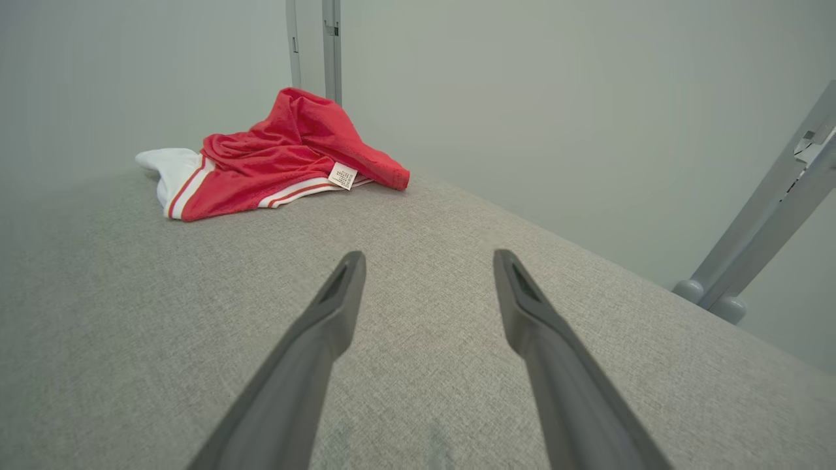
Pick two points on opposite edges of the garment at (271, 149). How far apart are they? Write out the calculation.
True size ≈ 22.8 cm
Opposite edges: (146, 167), (359, 137)
Size in pixels = √((359 − 146)² + (167 − 137)²) = 215 px
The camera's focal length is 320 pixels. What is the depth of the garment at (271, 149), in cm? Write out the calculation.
Distance = focal length × true size / size in pixels = 320 × 22.8 / 215 = 33.9 cm
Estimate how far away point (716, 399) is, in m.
0.196
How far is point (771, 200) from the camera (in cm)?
43.4
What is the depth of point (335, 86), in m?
0.961
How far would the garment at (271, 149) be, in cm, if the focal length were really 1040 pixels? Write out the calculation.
Distance = focal length × true size / size in pixels = 1040 × 22.8 / 215 = 110.3 cm
